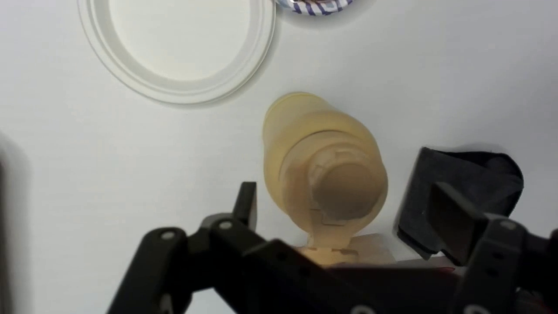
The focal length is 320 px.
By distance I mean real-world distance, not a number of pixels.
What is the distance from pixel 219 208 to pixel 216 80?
177mm

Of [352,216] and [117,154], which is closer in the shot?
[352,216]

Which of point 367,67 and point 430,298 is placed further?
point 367,67

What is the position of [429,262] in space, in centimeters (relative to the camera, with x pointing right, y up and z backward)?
(22.1, -15.5, -47.8)

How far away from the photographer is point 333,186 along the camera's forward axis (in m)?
0.181

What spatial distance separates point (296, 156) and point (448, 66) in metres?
0.321

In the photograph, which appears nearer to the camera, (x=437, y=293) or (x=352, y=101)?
(x=437, y=293)

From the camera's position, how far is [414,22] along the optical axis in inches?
15.62

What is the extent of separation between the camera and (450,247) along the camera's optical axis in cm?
14.1

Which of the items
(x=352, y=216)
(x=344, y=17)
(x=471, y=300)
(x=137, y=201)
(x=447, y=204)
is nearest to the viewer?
(x=471, y=300)

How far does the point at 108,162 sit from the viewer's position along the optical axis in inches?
16.98

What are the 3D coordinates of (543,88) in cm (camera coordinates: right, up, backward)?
(34.7, 9.2, -42.4)

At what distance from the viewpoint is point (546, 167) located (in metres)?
0.452

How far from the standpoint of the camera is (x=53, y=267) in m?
0.470

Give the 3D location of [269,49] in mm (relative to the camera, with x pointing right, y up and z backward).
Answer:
(-15, 137, -399)

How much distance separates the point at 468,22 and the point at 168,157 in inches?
16.62

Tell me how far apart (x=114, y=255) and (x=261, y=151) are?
0.266 meters

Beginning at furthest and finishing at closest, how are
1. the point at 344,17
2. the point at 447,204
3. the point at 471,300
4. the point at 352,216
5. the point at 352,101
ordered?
the point at 352,101, the point at 344,17, the point at 352,216, the point at 447,204, the point at 471,300

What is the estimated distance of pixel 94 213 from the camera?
45.0 cm

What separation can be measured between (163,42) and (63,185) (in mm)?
241

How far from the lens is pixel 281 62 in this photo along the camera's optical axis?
404 millimetres

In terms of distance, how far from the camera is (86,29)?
37.5 centimetres

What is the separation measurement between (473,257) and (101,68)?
1.441ft
